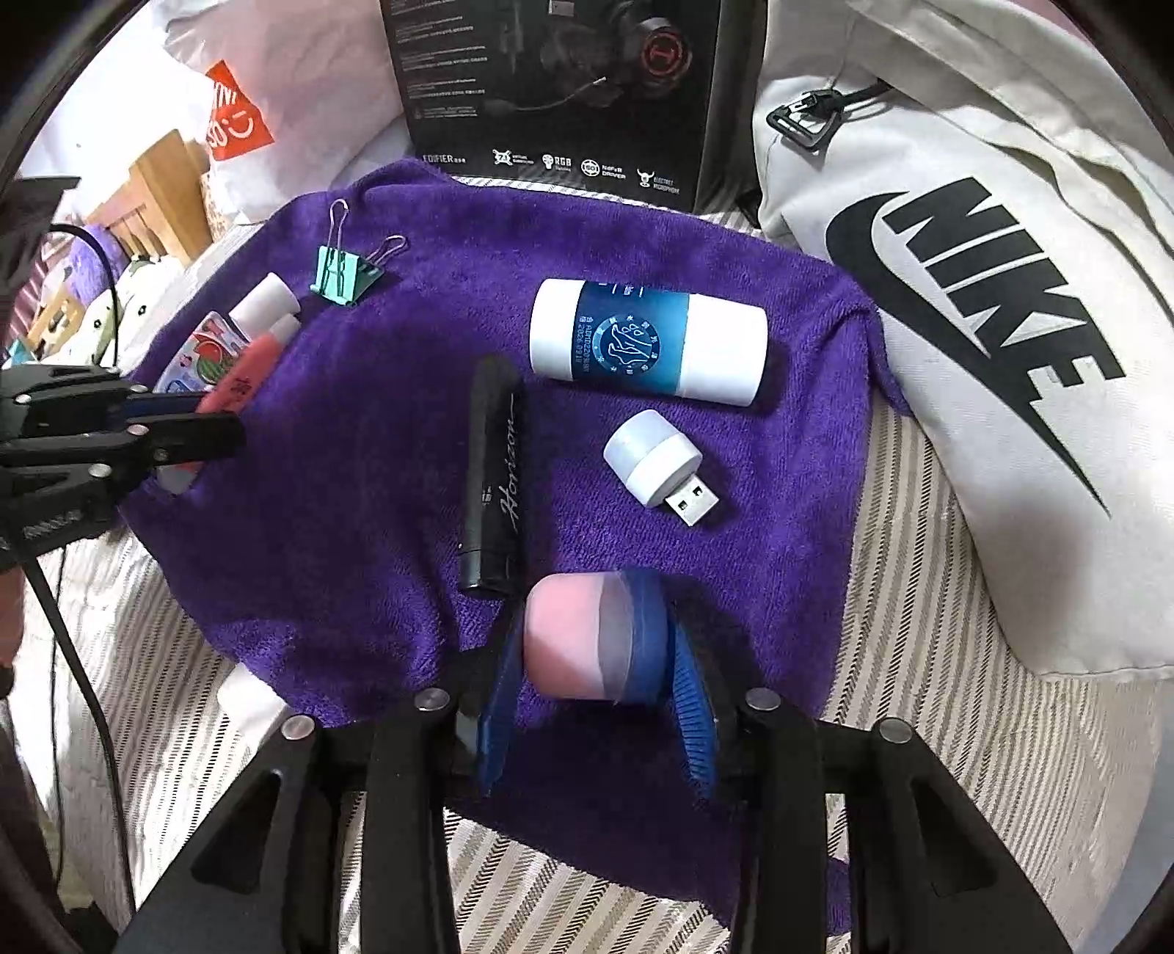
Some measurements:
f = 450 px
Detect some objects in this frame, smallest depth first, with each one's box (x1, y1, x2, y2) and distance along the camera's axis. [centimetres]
1. black marker pen: [459, 354, 522, 599]; 11.8 cm
2. white USB light: [604, 409, 718, 526]; 12.3 cm
3. pink tube: [157, 315, 300, 495]; 13.1 cm
4. white and blue bottle: [530, 279, 768, 407]; 13.2 cm
5. purple towel: [125, 161, 901, 922]; 13.5 cm
6. teal binder clip: [310, 199, 408, 306]; 17.8 cm

